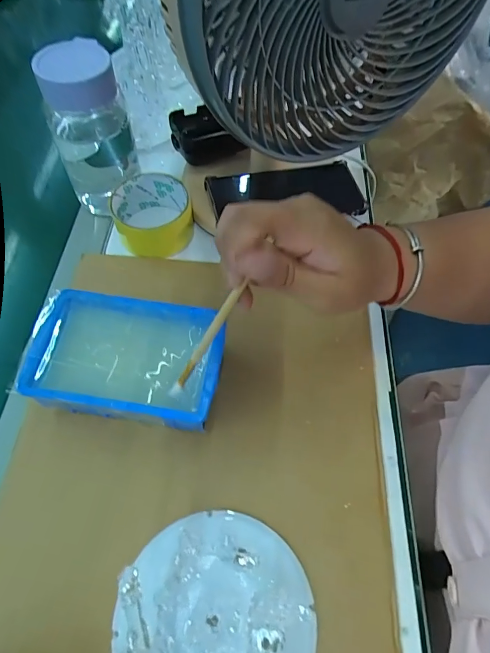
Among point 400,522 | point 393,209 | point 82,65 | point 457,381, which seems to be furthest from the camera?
point 393,209

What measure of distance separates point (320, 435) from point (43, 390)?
0.732 feet

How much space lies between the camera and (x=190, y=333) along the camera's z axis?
343mm

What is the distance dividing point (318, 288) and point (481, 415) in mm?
134

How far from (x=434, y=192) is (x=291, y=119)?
0.795 m

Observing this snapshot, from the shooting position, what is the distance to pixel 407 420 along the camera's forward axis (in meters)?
0.452

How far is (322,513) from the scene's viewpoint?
311 mm

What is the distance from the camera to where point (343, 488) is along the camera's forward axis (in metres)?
0.322

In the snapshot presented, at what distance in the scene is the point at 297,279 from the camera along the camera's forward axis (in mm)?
221

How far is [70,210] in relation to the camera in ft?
1.515

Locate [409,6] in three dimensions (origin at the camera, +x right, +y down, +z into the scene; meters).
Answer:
(0.110, -0.214, 0.271)

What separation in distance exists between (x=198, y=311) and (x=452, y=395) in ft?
1.082

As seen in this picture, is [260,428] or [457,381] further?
[457,381]

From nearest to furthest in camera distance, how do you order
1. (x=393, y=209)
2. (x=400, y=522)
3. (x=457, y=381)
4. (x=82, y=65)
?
(x=400, y=522) → (x=82, y=65) → (x=457, y=381) → (x=393, y=209)

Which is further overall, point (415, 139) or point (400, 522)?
point (415, 139)

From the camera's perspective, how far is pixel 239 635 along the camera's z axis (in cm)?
25.5

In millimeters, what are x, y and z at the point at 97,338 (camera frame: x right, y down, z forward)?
(-123, 10, 336)

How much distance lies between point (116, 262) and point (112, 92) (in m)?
0.159

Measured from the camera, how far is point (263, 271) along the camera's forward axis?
0.219 meters

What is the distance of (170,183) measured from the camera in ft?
1.439

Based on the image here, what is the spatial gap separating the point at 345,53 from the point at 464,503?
0.302 m

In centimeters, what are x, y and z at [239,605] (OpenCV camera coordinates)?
(-0.3, 18.2, 26.4)
